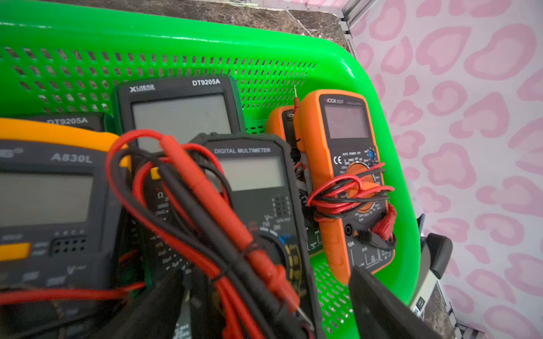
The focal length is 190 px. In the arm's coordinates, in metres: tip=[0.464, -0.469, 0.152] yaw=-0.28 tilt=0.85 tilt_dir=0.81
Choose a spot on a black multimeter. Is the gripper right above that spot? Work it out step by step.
Black multimeter: pixel (258, 188)
Going straight down, the gripper lands at: (265, 276)
Gap right in the image ≈ -0.003 m
Gap up in the image ≈ 0.042 m
Image right, in the arm's axes = (cos(yaw), sin(yaw)) = (cos(-0.28), sin(-0.28)) = (0.961, -0.276)
Image up, in the arm's axes = (-sin(yaw), cos(yaw)) = (0.276, 0.961)
Move = gap right × image right + gap up × image up = -0.003 × (0.961, -0.276) + 0.042 × (0.276, 0.961) = (0.009, 0.041) m
New position = tip + move = (0.464, -0.469) + (0.009, 0.041) = (0.473, -0.428) m
Length of the move = √(0.009² + 0.041²) = 0.042 m
Lined up (within 0.02 m)? 0.042 ≥ 0.02, so no
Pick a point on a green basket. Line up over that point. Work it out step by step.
Green basket: pixel (176, 37)
Going straight down, the gripper lands at: (265, 276)
Gap right in the image ≈ -0.054 m
Gap up in the image ≈ 0.142 m
Image right, in the arm's axes = (cos(yaw), sin(yaw)) = (cos(-0.28), sin(-0.28)) = (0.961, -0.276)
Image up, in the arm's axes = (-sin(yaw), cos(yaw)) = (0.276, 0.961)
Move = gap right × image right + gap up × image up = -0.054 × (0.961, -0.276) + 0.142 × (0.276, 0.961) = (-0.013, 0.151) m
New position = tip + move = (0.464, -0.469) + (-0.013, 0.151) = (0.451, -0.318) m
Length of the move = √((-0.013)² + 0.151²) = 0.152 m
Lined up before moving (within 0.02 m)? 0.152 ≥ 0.02, so no
